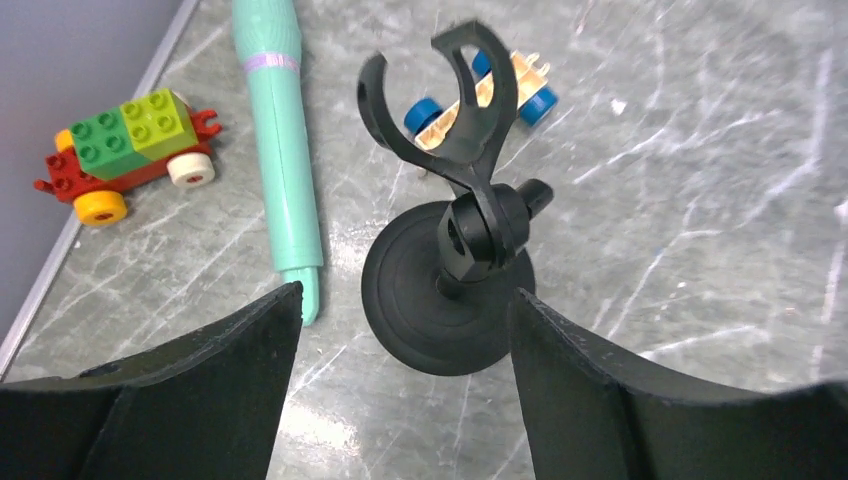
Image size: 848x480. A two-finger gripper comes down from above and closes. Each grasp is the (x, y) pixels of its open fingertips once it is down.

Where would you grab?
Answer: [[64, 126], [138, 192]]

